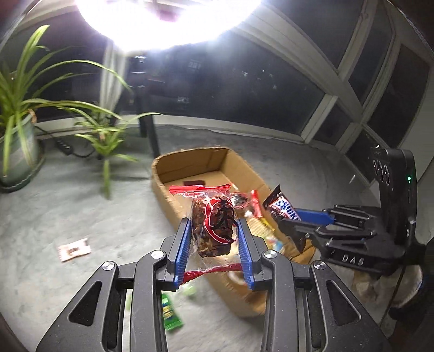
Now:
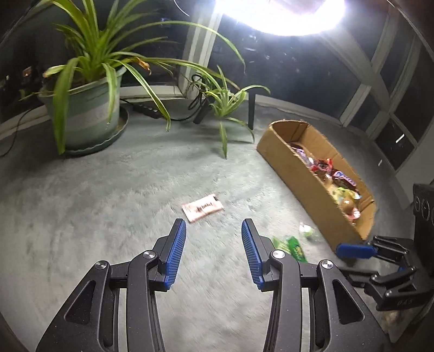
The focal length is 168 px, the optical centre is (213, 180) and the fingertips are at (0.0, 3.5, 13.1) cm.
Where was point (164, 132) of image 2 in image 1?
[68, 170]
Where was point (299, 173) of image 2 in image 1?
[175, 219]
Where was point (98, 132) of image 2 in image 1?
[17, 173]
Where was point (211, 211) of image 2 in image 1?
[78, 255]
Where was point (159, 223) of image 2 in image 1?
[41, 260]
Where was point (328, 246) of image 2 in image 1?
[224, 306]
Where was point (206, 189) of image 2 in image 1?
[82, 232]
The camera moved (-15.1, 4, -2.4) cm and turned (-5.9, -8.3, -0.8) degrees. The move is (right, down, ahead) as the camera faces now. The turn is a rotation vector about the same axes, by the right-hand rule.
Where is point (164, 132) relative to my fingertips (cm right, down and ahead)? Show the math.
Same point in image 1: (68, 170)
Lens distortion: too large to triangulate
Depth by eye ≈ 28.5 cm
Right of the camera ≈ -9.0 cm
Down from the camera ≈ -8.7 cm
From the fingertips = (right, down, depth) − fingertips = (-9.0, -8.7, 28.5) − (0.0, 3.5, 13.1) = (-9.0, -12.2, 15.4) cm
Would the fingertips close on that exact spot? no
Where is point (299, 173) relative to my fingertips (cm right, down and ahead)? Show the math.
Same point in image 1: (175, 219)
Lens distortion: too large to triangulate
Depth by eye ≈ 23.9 cm
Right of the camera ≈ 13.5 cm
Down from the camera ≈ -1.0 cm
From the fingertips = (right, down, depth) − fingertips = (13.5, -1.0, 23.9) − (0.0, 3.5, 13.1) = (13.5, -4.5, 10.8) cm
Would the fingertips close on that exact spot? no
